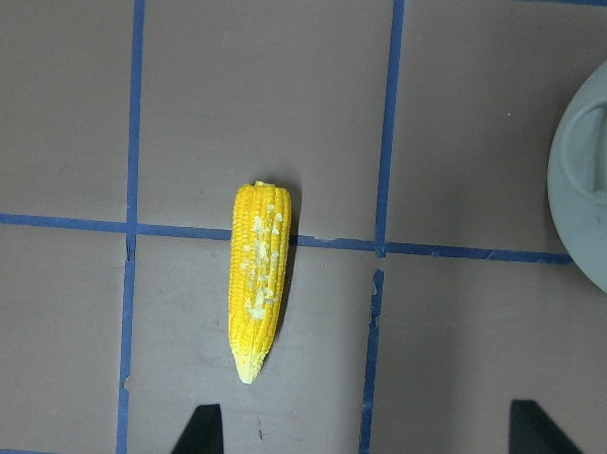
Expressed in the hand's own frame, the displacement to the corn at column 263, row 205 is 7 cm left, 6 cm up and 25 cm forward.
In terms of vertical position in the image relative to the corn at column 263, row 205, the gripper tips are further down.
